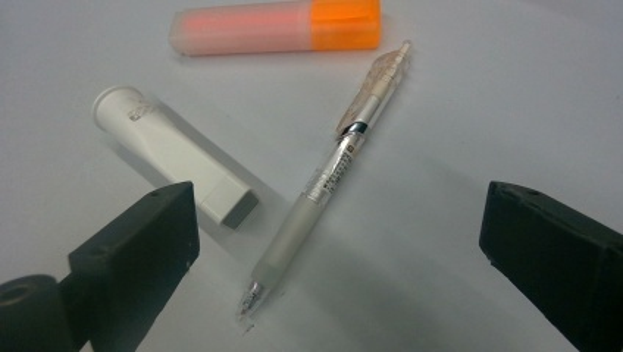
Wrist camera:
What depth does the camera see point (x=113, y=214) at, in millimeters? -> 155 mm
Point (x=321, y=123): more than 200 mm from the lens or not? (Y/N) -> N
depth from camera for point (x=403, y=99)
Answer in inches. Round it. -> 6 in
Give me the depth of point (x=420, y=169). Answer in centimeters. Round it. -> 14 cm
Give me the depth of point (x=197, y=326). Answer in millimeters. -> 131 mm
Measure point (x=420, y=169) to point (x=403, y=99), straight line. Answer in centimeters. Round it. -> 4 cm
